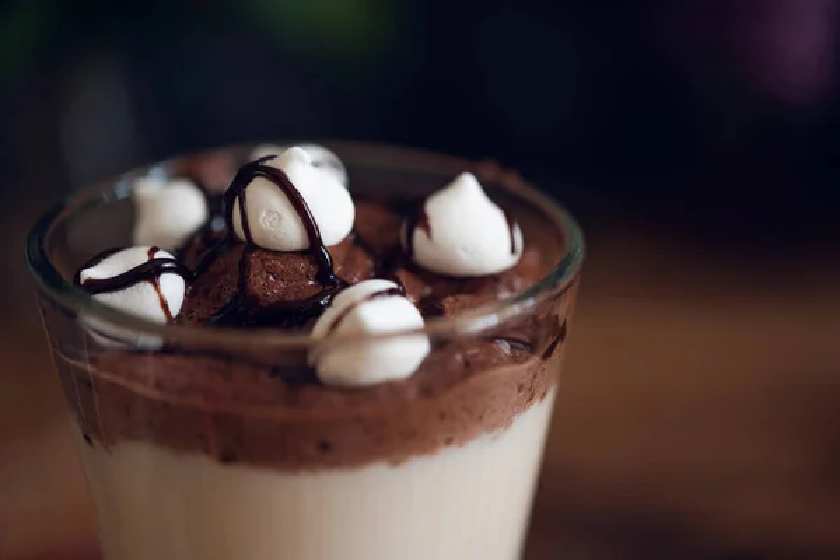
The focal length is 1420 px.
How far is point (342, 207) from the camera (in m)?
0.217
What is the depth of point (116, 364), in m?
0.197
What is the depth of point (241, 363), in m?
0.189
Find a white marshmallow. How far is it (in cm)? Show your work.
Position in the image: (286, 217)
Edges: (234, 216), (350, 198)
Apparent size = √((350 − 234)² + (216 − 198)²) = 117 px
Real size ≈ 1.8 cm
Distance from the camera = focal length × real size ÷ apparent size = 1420 × 1.8 ÷ 117 = 21.8 cm
